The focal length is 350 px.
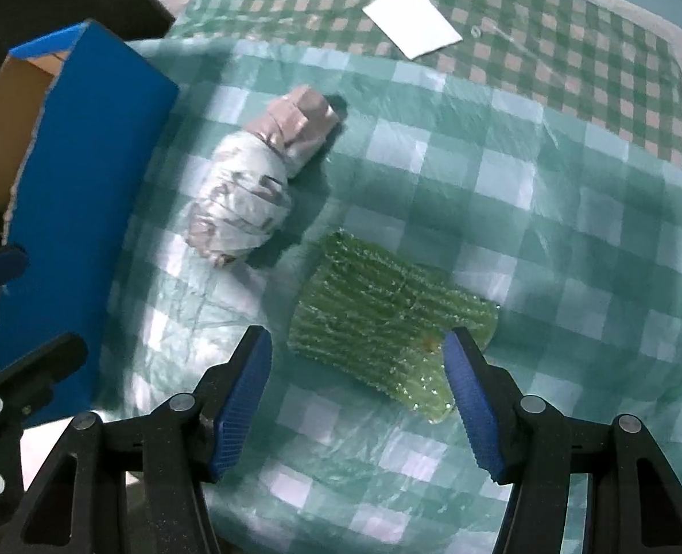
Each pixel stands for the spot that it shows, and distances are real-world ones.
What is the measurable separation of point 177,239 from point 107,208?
6.5cm

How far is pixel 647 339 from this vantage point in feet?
0.53

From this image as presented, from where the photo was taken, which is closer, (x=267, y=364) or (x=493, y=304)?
(x=267, y=364)

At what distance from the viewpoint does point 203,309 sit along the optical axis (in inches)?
9.09

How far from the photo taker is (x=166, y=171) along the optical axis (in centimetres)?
24.3

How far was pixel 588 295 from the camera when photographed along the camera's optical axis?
6.87 inches

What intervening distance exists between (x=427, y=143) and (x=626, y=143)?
14.2 cm

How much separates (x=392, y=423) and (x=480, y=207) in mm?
139

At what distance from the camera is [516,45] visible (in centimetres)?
48.6

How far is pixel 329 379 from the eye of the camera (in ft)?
0.69

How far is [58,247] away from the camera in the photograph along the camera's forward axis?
0.19m

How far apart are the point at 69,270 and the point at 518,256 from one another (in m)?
0.30

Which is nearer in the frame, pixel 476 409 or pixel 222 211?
pixel 476 409

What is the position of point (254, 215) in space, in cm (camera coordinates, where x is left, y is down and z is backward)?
(4.7, -3.3, -18.6)

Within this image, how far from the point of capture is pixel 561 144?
7.07 inches

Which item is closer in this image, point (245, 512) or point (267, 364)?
point (267, 364)

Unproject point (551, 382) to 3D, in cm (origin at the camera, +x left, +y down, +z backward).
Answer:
(-12.4, 6.6, -17.8)
